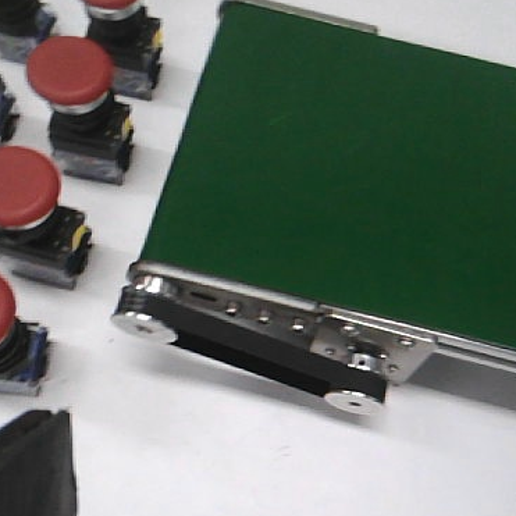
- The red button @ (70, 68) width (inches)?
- About 1.4 inches.
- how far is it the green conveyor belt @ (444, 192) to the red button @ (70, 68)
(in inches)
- About 7.0 inches.
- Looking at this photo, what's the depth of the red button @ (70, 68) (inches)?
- About 12.3 inches.
